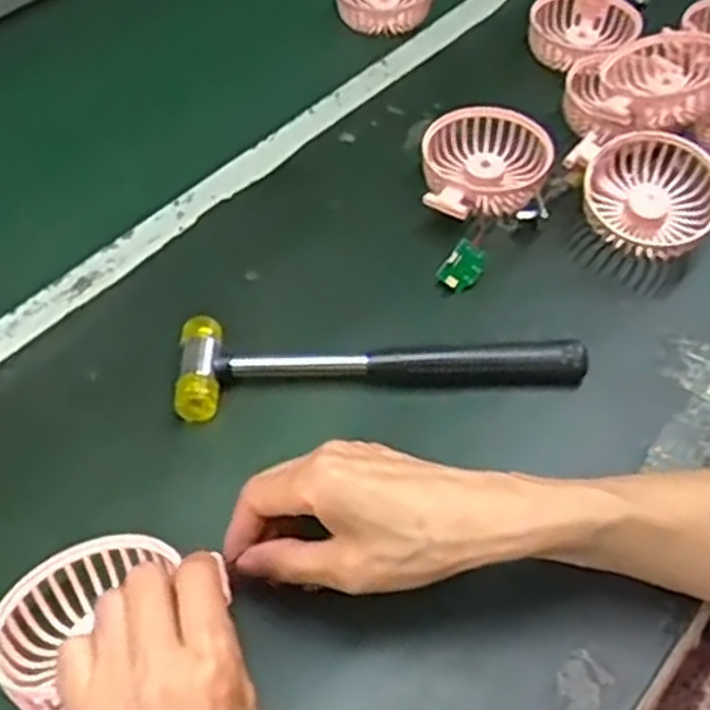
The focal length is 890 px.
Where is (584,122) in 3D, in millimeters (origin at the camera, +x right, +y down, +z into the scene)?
(168, -171, 644)

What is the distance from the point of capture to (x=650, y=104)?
61.5 centimetres

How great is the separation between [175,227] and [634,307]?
1.041ft

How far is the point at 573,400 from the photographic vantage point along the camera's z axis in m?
0.524

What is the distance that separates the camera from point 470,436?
52.7cm

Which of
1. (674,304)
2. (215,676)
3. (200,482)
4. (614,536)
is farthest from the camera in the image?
(674,304)

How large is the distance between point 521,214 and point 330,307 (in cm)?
14.9

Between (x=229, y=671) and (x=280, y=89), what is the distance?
2.195ft

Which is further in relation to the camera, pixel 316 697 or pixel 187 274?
pixel 187 274

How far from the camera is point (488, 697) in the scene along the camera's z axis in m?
0.425

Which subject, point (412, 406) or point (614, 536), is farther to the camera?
point (412, 406)

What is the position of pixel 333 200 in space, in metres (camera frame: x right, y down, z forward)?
(-0.015, -0.109, 0.625)

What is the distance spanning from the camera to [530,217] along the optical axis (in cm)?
60.1

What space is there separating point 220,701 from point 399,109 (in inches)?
18.79

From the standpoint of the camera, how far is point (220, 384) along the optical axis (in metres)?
0.512

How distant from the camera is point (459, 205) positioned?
1.929ft

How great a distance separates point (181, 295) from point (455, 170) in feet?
0.720

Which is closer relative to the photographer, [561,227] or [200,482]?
[200,482]

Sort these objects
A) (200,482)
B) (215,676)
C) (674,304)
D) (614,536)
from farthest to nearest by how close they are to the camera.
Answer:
(674,304) → (200,482) → (614,536) → (215,676)

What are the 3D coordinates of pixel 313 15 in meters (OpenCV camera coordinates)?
(-0.038, -0.315, 0.817)

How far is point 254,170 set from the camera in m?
0.668

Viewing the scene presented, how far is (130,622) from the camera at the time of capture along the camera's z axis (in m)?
0.362

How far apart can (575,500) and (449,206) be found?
25.1 cm
